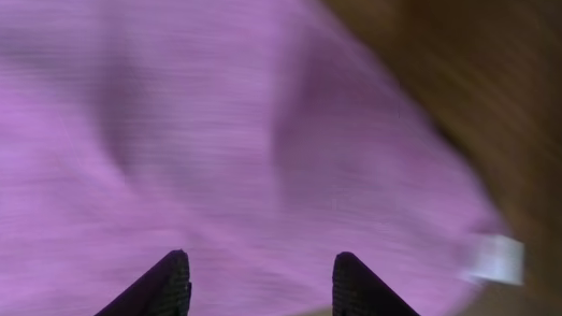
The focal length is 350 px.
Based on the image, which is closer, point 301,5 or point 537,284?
point 301,5

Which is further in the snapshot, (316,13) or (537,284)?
(537,284)

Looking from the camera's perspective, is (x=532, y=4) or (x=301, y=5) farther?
(x=532, y=4)

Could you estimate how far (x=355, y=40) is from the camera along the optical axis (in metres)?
0.167

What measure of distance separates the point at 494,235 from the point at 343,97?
0.442 feet

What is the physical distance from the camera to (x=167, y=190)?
0.551 feet

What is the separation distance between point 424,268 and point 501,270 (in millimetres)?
55

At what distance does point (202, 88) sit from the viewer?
157 millimetres

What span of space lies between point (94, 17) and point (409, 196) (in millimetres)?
180

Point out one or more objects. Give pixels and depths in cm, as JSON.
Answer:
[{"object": "small white tag", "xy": [493, 259], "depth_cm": 22.6}]

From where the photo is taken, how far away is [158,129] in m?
0.159

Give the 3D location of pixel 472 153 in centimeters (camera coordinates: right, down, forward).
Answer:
(10.6, -0.3, 19.9)

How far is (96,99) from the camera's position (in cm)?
15.1

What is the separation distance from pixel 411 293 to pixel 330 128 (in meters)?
0.122

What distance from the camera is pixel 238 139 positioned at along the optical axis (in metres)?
0.167

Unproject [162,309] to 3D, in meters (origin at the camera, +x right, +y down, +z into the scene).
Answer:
(-0.024, 0.031, 0.071)

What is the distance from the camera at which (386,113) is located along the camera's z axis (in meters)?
0.181

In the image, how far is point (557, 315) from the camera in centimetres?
25.4
